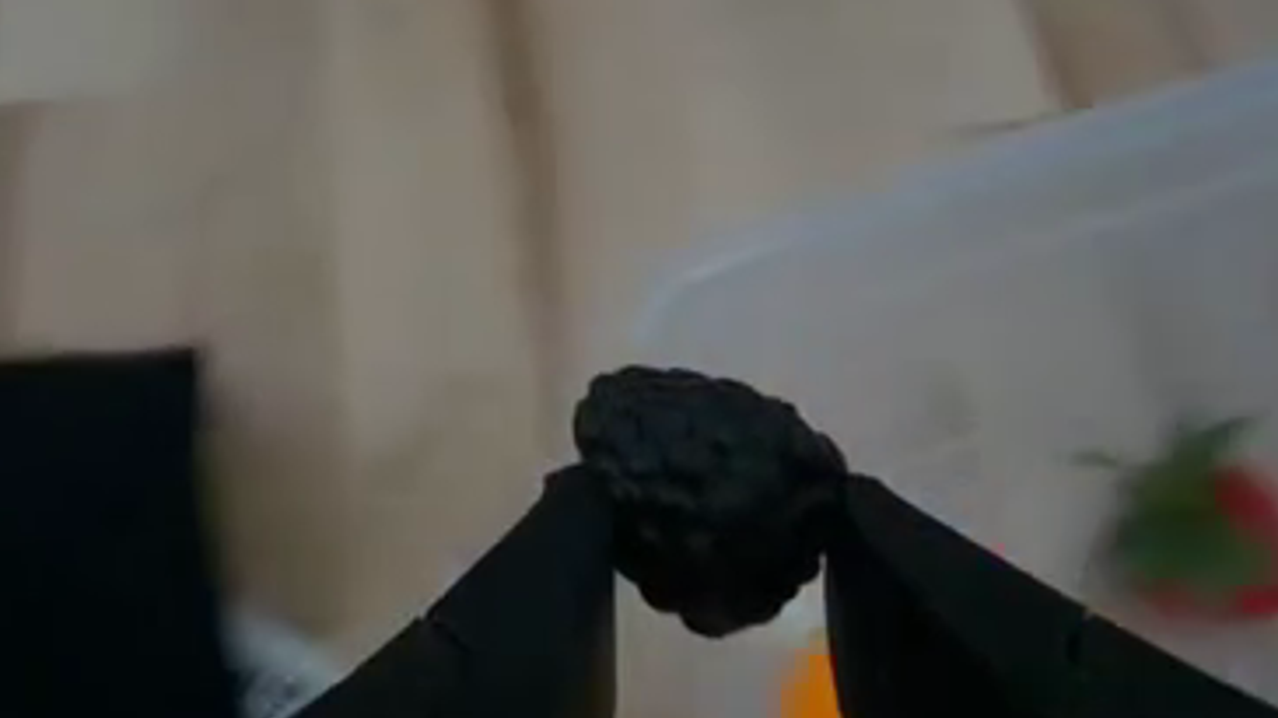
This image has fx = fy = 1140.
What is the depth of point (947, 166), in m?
0.284
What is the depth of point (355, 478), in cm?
25.3
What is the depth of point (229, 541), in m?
0.247
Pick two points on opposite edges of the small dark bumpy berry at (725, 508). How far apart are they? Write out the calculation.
Real size ≈ 2.9 cm
Edges: (595, 378), (803, 586)
Size in the image = √((803 - 595)² + (586 - 378)²) = 294 px
